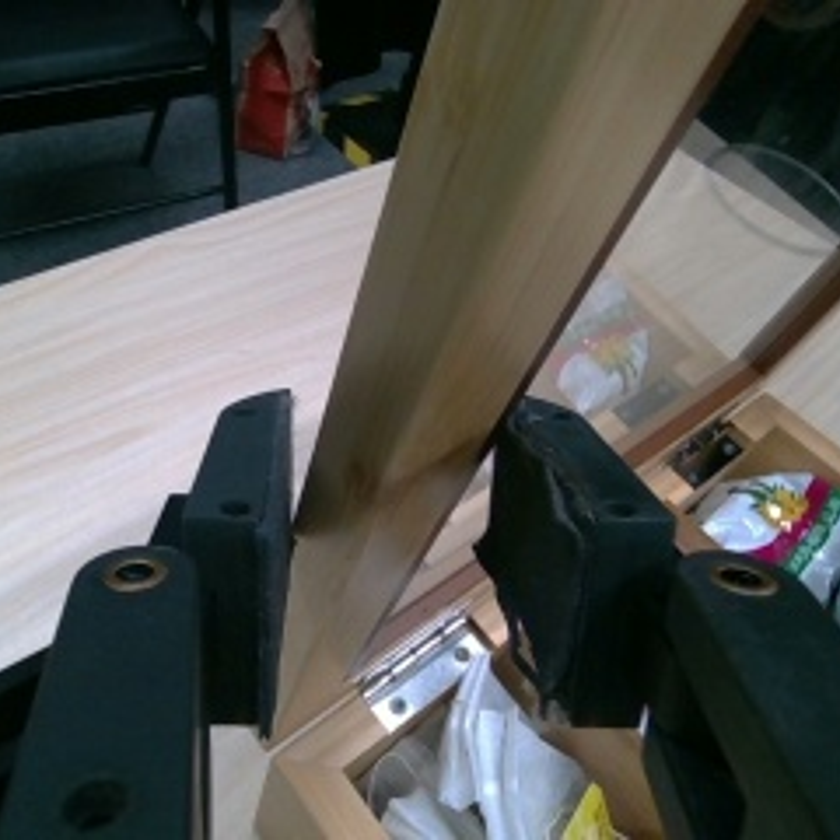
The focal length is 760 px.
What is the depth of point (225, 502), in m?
0.08
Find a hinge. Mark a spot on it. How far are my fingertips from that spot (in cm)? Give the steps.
Where the fingertips would meet: pixel (397, 470), depth ≈ 11.4 cm
Hinge: pixel (428, 663), depth ≈ 20.2 cm
Ahead = object depth - fingertip depth = 20.2 - 11.4 = 8.8 cm
Right of the fingertips ≈ 1.6 cm
Down from the fingertips ≈ 5.7 cm
Total distance = √(ahead² + right² + down²) = √(8.8² + 1.6² + 5.7²) = 10.6 cm
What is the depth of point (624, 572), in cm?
7.5
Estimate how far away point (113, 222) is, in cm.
138.7
